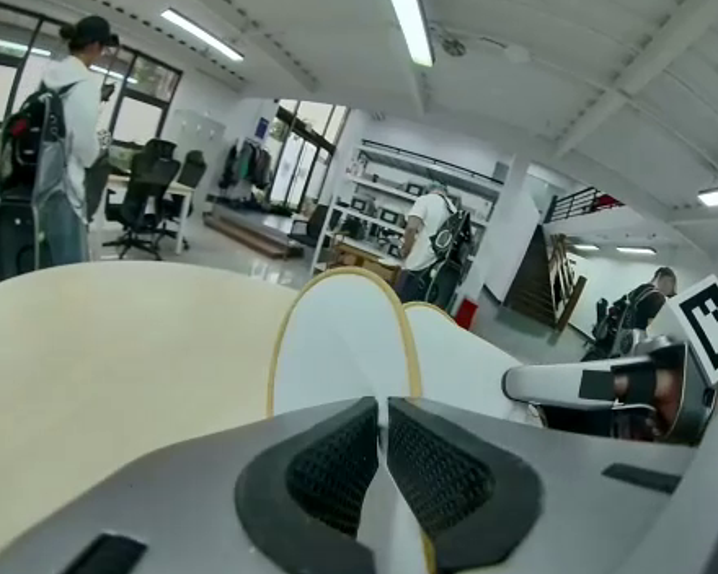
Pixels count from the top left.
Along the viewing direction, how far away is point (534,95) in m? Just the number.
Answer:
1.81
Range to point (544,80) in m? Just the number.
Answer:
1.53
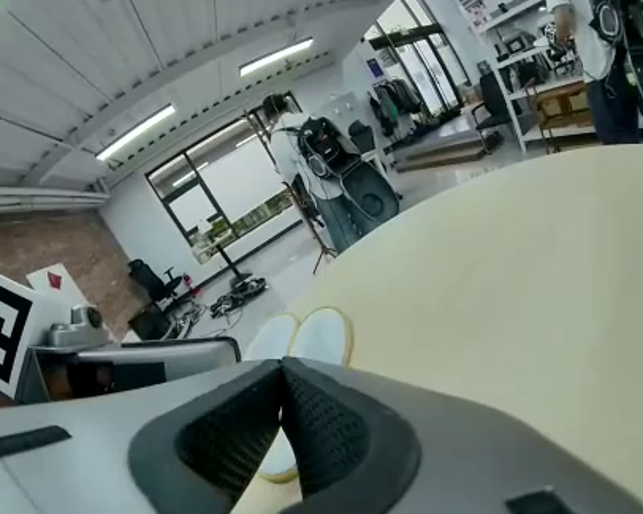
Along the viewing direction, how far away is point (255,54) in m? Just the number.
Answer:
2.86
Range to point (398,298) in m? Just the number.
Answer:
0.41
